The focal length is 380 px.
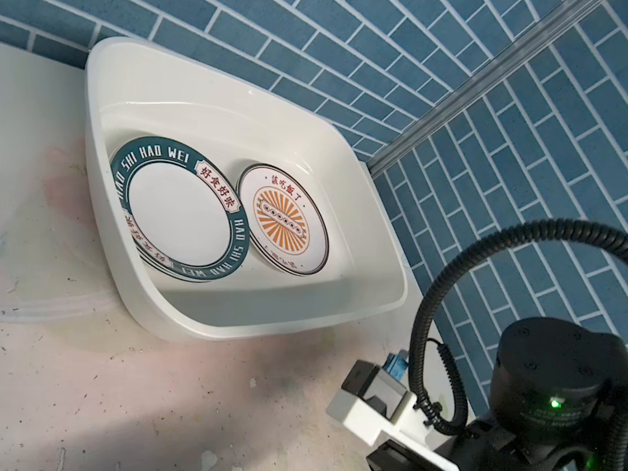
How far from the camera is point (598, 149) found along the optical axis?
752 millimetres

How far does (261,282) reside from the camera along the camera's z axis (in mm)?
499

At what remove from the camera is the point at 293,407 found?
1.449ft

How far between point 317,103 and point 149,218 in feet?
1.419

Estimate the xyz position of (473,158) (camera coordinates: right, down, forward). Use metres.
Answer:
(0.324, -0.144, 0.878)

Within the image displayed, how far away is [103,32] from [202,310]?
13.28 inches

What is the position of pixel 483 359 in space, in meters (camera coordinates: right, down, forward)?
(0.353, 0.254, 0.845)

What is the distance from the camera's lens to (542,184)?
802 mm

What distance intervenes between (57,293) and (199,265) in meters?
0.143

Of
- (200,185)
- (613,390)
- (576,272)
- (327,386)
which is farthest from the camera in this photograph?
(576,272)

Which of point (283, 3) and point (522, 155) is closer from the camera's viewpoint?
point (283, 3)

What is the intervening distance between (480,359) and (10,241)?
2.835 feet

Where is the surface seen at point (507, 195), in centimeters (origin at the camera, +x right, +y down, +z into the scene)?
(37.6, -6.7, 83.6)

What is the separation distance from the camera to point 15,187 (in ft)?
1.064

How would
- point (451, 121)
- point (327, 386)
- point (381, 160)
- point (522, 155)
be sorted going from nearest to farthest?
1. point (327, 386)
2. point (522, 155)
3. point (451, 121)
4. point (381, 160)

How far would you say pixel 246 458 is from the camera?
36.3 centimetres

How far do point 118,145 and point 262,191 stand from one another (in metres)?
0.206

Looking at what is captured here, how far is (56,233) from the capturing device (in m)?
0.331

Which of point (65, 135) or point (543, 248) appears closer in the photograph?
point (65, 135)

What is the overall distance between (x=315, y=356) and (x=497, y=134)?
0.598 m

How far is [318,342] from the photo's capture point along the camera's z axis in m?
0.535

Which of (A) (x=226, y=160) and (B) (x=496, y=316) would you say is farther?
(B) (x=496, y=316)

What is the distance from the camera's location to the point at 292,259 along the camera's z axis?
548mm
